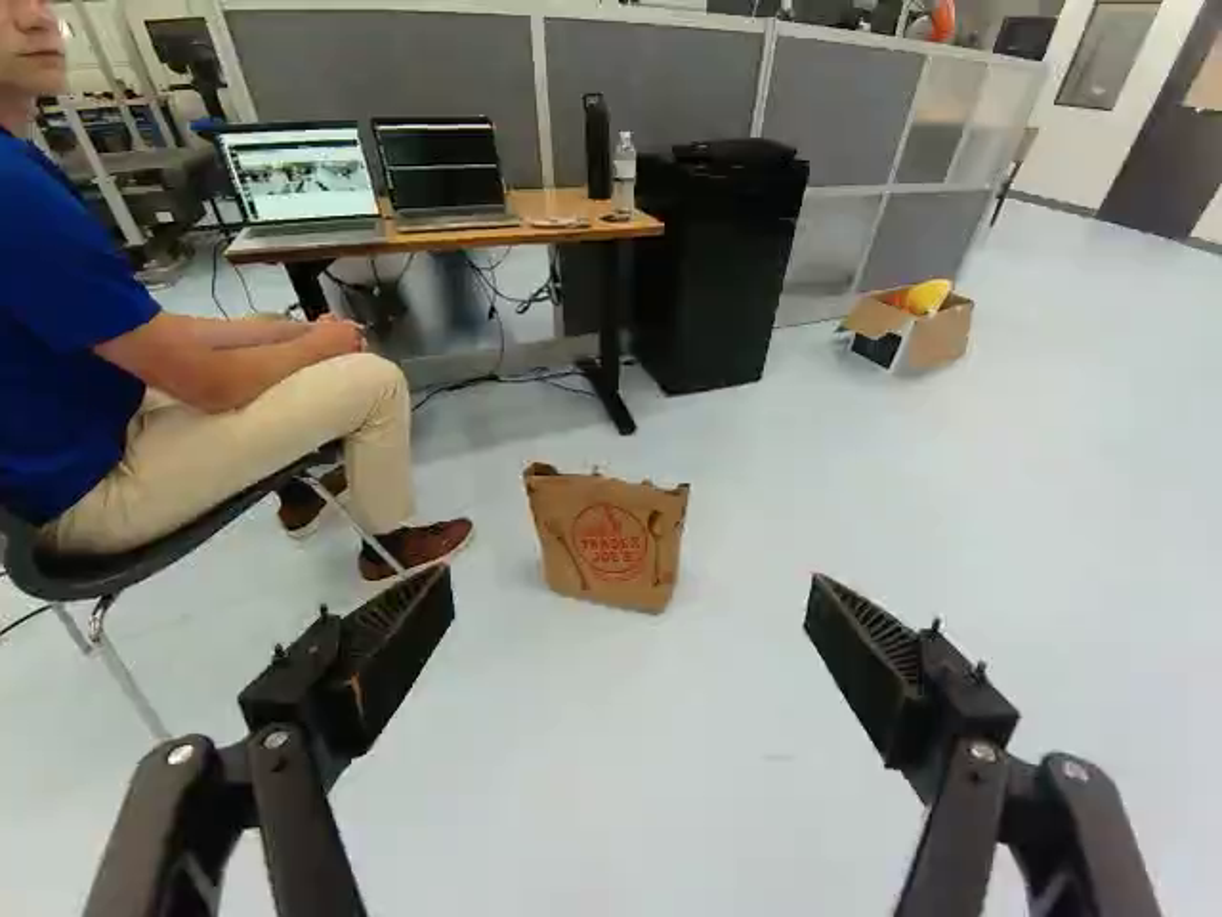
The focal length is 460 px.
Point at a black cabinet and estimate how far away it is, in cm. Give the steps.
Location: (718, 268)
Edge pixels: (634, 263), (785, 271)
Span in pixels = √((785 - 634)² + (271 - 263)²) = 151 px
Actual span ≈ 57.2 cm
Depth = focal length × actual span / span in pixels = 460 × 57.2 / 151 = 174.3 cm
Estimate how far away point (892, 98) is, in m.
1.86
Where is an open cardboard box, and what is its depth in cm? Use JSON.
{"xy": [930, 342], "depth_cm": 201.4}
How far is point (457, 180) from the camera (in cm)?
114.6
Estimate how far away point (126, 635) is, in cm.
102.7
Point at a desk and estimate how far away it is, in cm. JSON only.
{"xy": [459, 239], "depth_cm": 103.7}
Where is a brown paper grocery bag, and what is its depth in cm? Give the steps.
Location: (608, 543)
Edge pixels: (535, 530), (679, 550)
Span in pixels = √((679 - 535)² + (550 - 530)²) = 145 px
Actual span ≈ 33.8 cm
Depth = focal length × actual span / span in pixels = 460 × 33.8 / 145 = 107.2 cm
